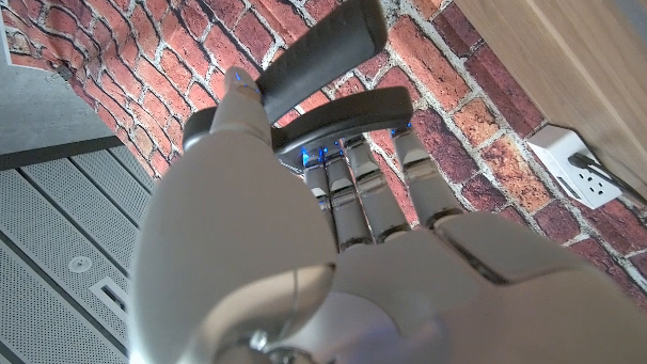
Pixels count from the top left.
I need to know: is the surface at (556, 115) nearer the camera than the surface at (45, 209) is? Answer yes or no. Yes.
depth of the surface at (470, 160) 50.4 cm.
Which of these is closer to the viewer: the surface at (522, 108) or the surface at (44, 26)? The surface at (522, 108).
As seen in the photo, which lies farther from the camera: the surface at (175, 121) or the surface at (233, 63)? The surface at (175, 121).
